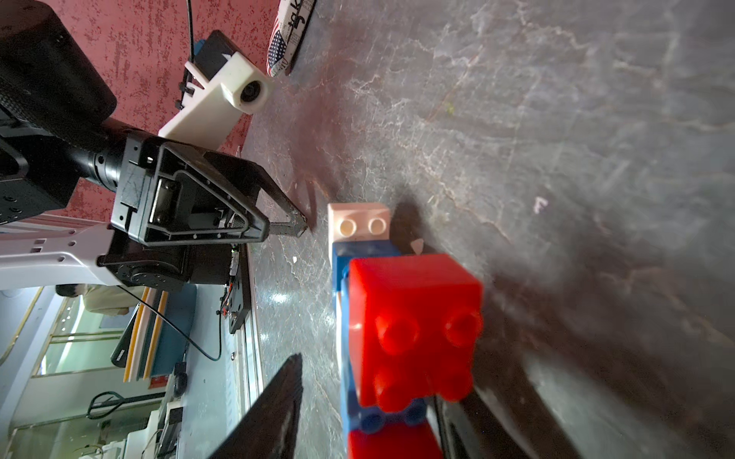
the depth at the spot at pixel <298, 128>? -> About 316 millimeters
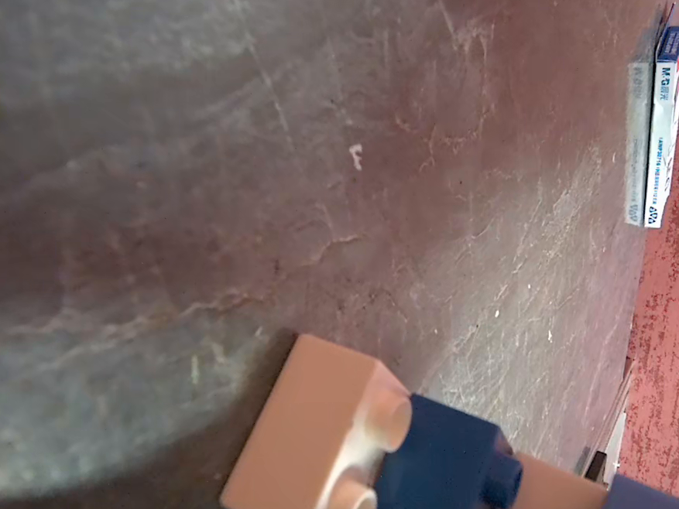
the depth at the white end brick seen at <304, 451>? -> About 90 millimeters
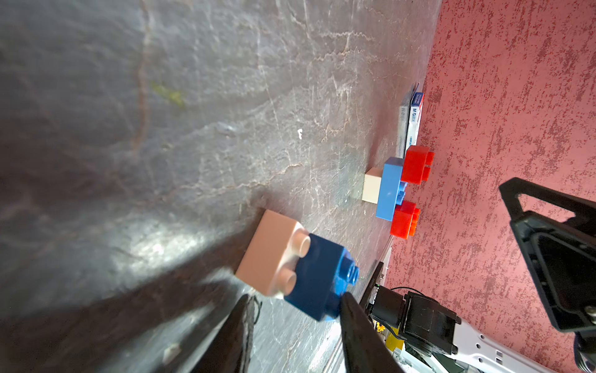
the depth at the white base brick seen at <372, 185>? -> About 247 millimeters
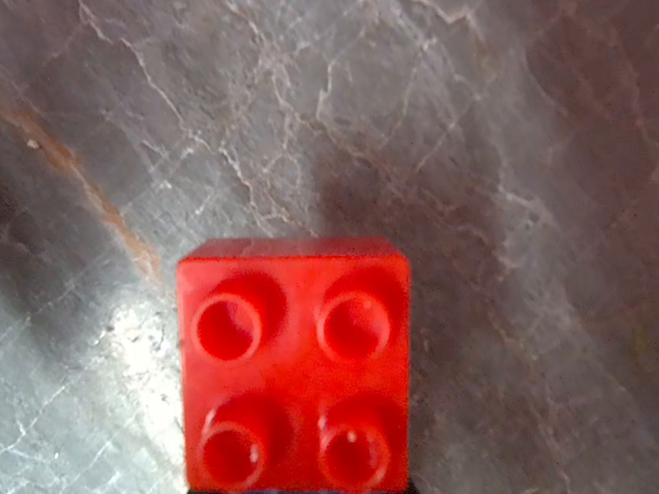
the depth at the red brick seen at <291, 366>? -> About 67 millimeters
